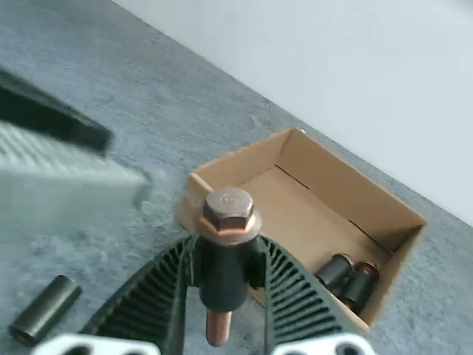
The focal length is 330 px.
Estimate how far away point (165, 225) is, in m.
0.261
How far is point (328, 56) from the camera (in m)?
0.441
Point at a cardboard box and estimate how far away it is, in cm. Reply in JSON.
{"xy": [373, 192], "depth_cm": 31.3}
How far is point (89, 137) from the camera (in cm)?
11.8
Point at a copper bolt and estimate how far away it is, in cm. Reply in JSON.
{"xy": [228, 214], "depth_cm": 10.2}
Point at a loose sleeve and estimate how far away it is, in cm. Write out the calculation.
Location: (45, 308)
Edge pixels: (34, 300), (57, 322)
Size in the image = sqrt((57 - 34)^2 + (322 - 300)^2) = 32 px
Physical size: about 1.8 cm
Depth = focal length * physical size / size in the image = 330 * 1.8 / 32 = 18.6 cm
